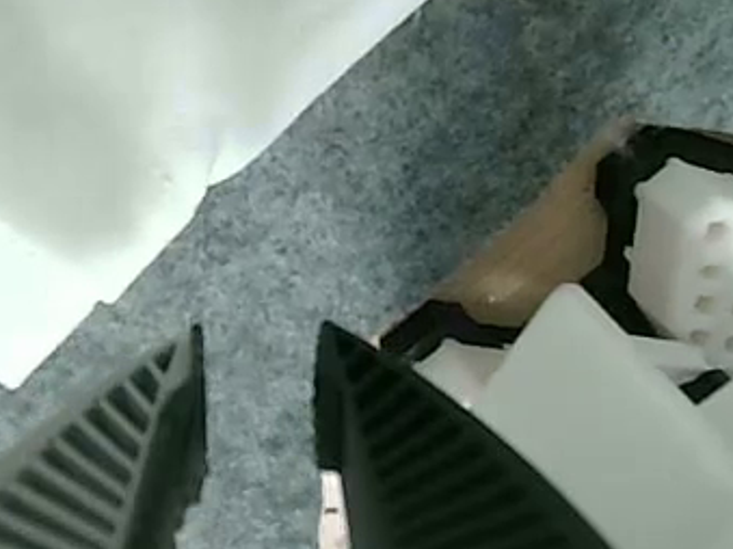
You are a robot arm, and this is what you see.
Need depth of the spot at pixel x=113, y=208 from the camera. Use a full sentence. Looking through the camera, the spot at pixel x=113, y=208 is about 147 mm away.
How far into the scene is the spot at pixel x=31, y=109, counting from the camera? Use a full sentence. Looking through the camera, the spot at pixel x=31, y=109 is about 133 mm away.
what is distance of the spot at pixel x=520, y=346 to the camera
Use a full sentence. Measured from the camera, the spot at pixel x=520, y=346 is 170 mm away.
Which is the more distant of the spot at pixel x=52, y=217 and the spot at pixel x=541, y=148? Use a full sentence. Comparing the spot at pixel x=541, y=148 and the spot at pixel x=52, y=217, the more distant object is the spot at pixel x=541, y=148.
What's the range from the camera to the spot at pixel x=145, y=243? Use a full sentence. Along the camera's viewing axis, the spot at pixel x=145, y=243 is 153 mm out.
